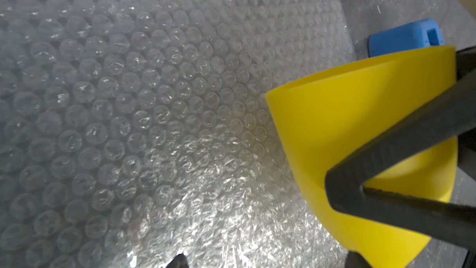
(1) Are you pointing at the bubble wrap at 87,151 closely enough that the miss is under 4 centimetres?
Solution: nope
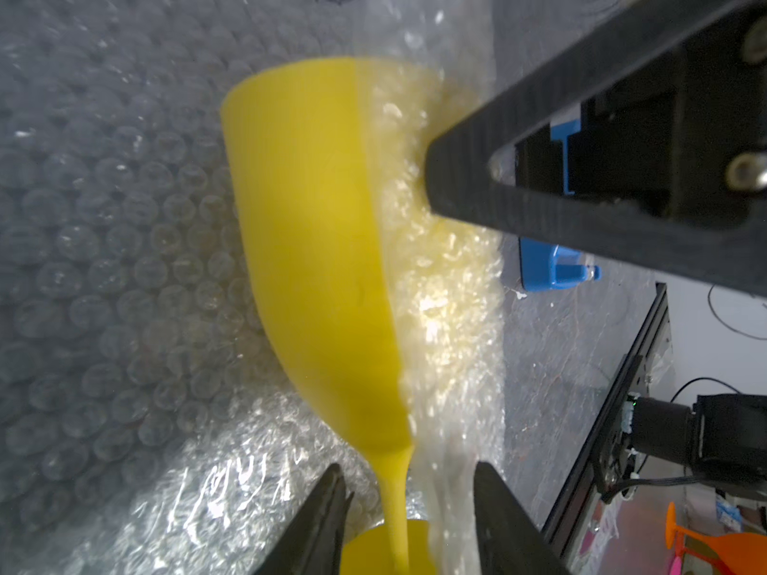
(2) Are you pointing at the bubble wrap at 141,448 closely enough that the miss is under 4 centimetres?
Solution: nope
